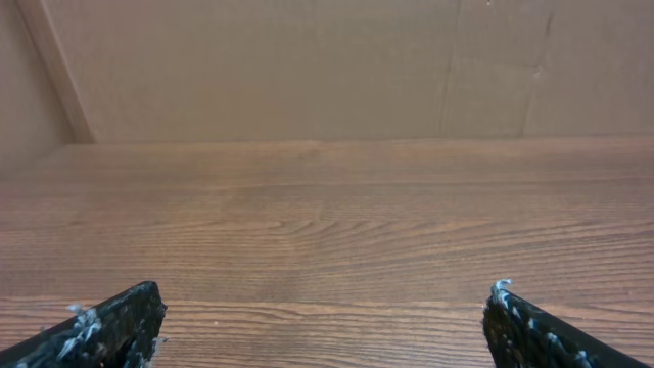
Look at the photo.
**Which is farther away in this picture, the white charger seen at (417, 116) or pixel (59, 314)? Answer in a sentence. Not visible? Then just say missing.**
missing

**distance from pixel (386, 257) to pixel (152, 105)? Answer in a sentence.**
I'd say 20.7 inches.

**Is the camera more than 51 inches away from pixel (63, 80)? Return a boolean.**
False

